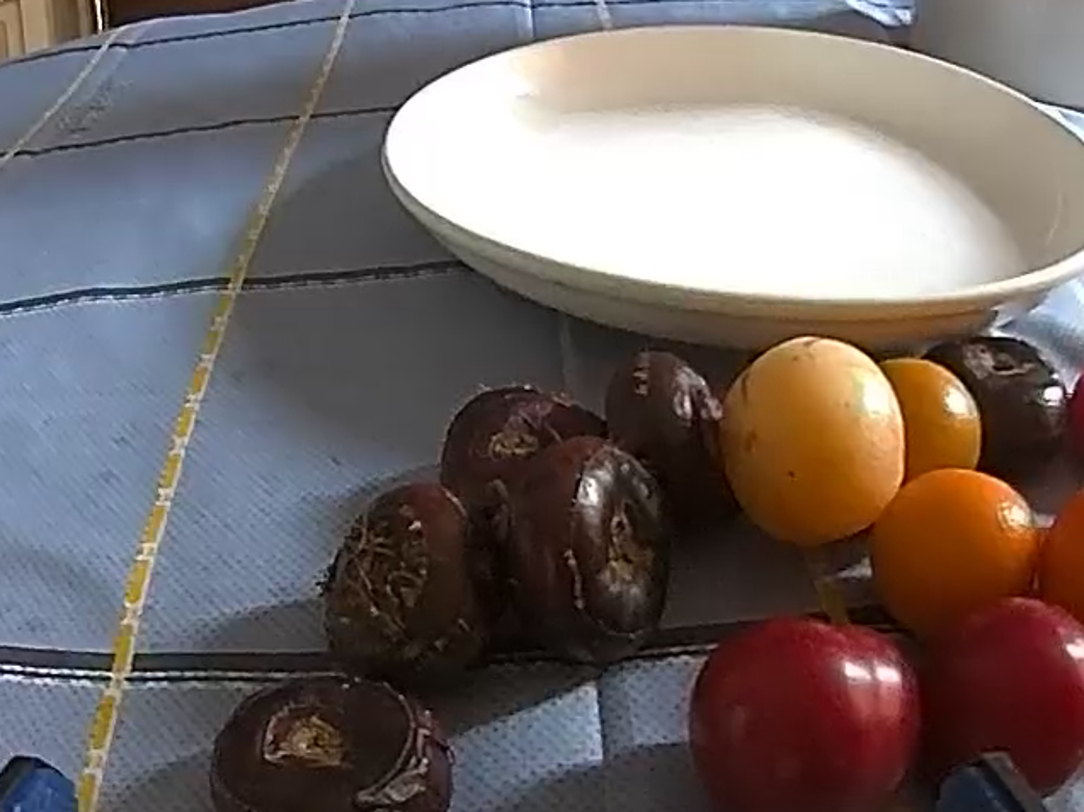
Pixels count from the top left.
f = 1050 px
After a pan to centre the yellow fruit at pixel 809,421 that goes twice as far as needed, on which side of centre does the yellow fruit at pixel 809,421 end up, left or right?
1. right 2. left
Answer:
2
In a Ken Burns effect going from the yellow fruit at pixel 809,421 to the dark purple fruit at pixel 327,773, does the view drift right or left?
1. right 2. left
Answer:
2
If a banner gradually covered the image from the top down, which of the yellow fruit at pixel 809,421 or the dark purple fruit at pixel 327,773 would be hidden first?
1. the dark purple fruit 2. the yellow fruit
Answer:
2
